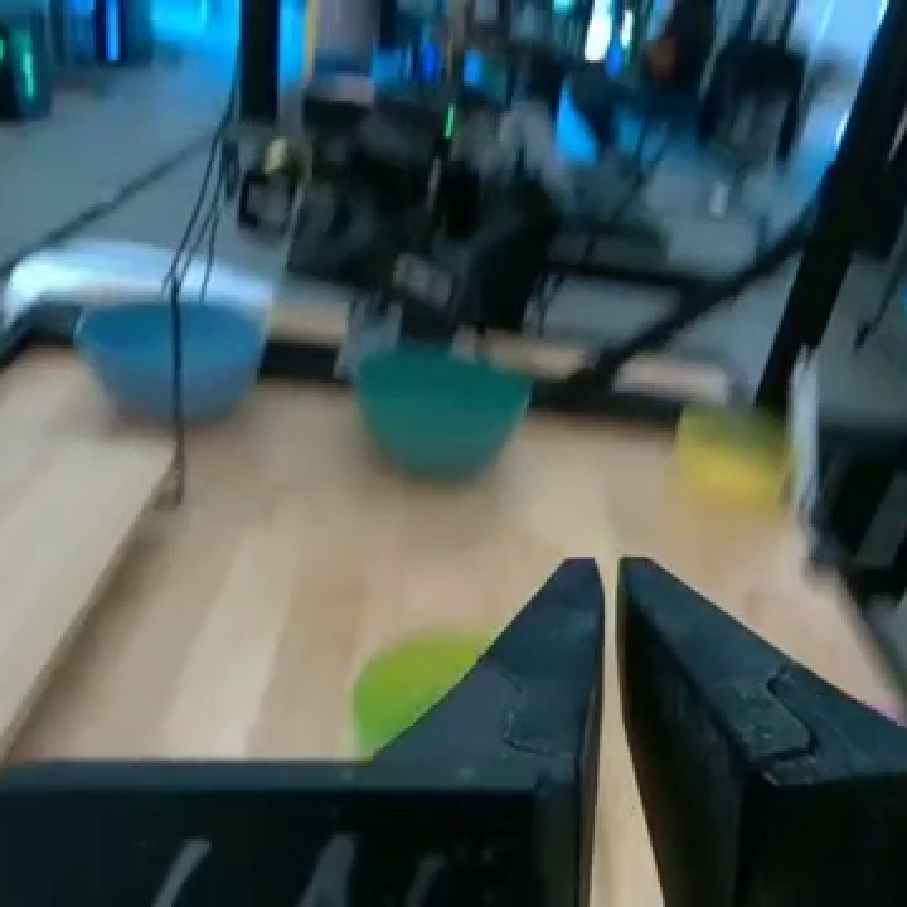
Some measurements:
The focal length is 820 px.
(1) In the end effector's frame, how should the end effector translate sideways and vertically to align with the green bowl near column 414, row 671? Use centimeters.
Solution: 8.4 cm left, then 21.8 cm down
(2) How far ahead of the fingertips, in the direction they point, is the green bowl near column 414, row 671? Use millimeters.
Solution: Approximately 303 mm
